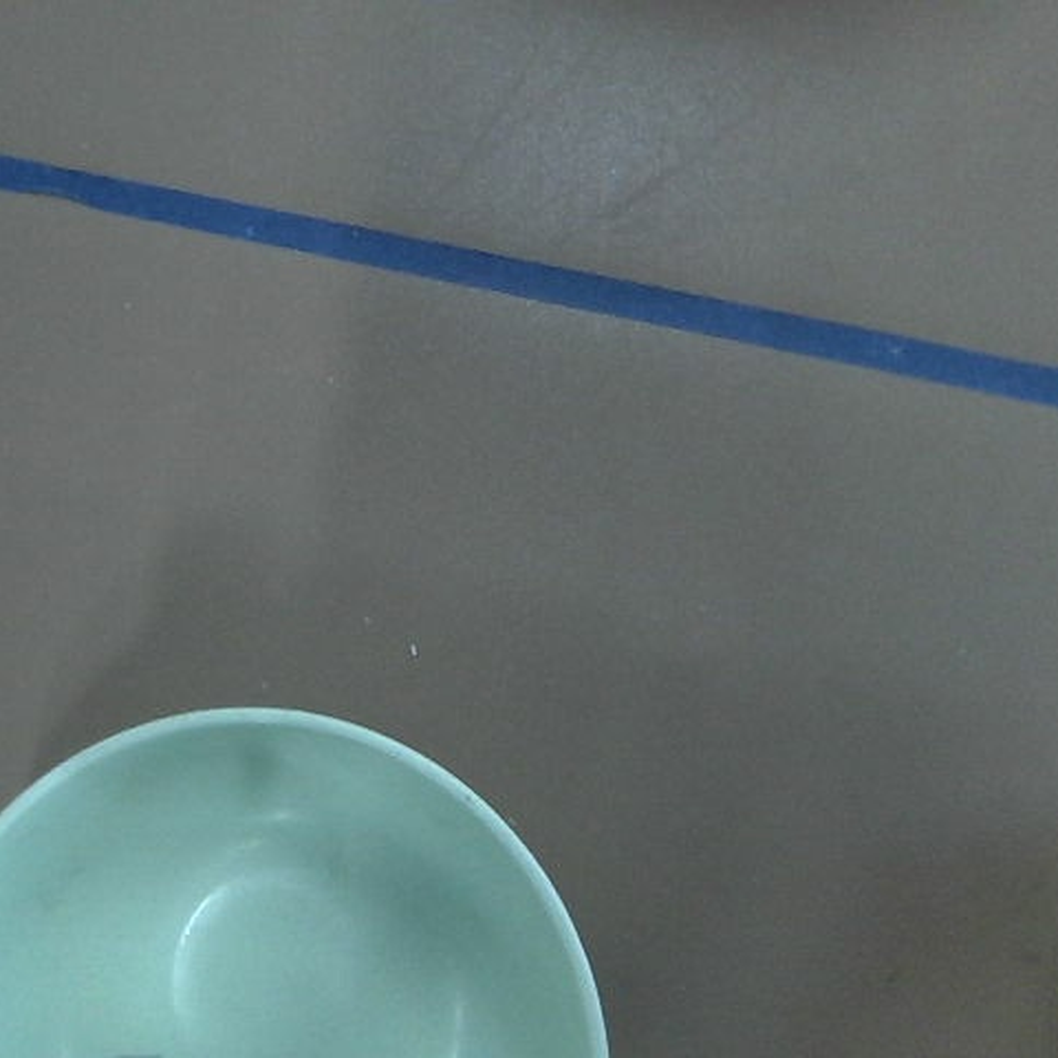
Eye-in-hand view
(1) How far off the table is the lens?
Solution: The camera is at 0.257 m.
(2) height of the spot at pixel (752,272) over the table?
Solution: Its height is 0.000 m.
